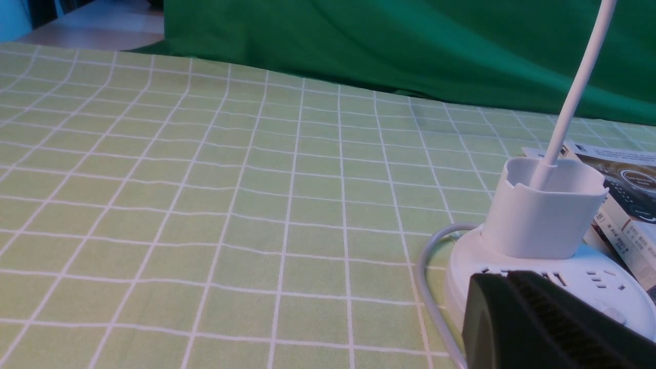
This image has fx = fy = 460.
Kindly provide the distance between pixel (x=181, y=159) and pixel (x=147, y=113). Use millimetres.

110

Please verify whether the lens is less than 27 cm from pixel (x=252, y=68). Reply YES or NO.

NO

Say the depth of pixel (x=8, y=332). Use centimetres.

27.7

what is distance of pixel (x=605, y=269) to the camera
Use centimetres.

32.8

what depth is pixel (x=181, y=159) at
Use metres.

0.455

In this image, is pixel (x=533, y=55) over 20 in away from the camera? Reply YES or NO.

YES

